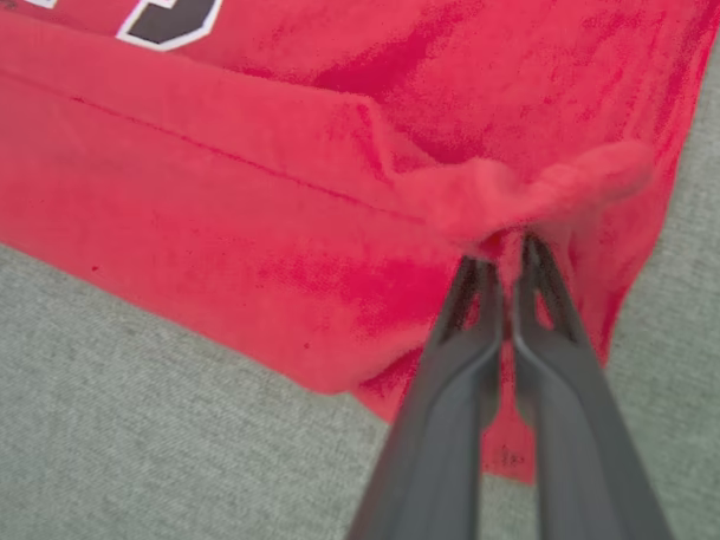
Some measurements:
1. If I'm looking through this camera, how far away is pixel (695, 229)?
0.127 m
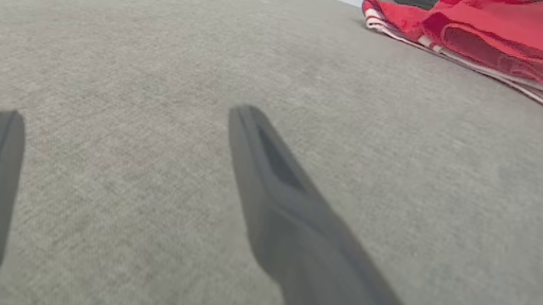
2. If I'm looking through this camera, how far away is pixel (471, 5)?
0.428 m
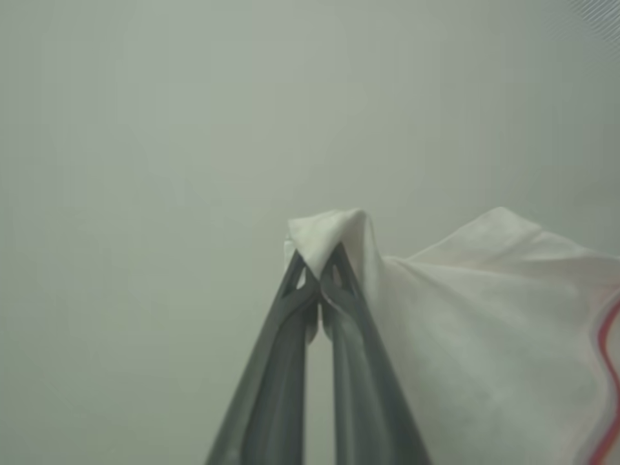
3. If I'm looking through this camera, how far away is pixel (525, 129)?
0.402 m
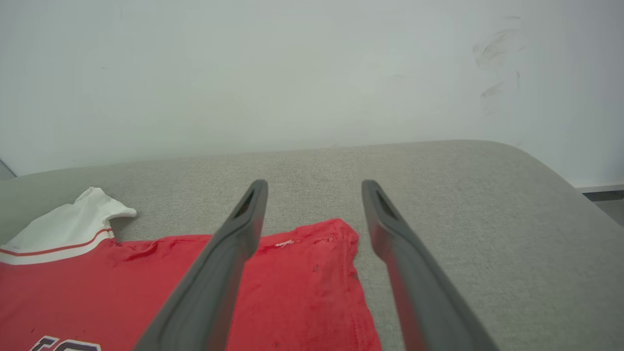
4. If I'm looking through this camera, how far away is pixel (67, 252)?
0.260 m
